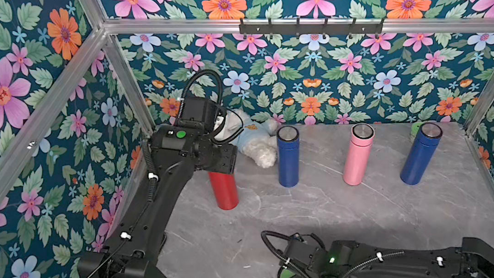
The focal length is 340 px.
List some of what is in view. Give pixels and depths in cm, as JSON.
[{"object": "pink thermos", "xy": [358, 151], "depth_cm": 95.0}, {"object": "dark blue thermos", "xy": [288, 151], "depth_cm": 94.8}, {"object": "blue thermos", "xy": [422, 151], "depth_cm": 97.7}]
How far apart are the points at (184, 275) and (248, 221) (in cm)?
22.3
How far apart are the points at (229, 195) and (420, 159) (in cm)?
57.1
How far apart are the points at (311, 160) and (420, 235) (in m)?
0.406
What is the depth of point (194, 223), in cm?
98.8
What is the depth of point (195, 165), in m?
0.583
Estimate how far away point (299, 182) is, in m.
1.073
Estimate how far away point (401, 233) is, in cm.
96.2
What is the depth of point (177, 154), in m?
0.541
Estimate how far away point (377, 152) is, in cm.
115.8
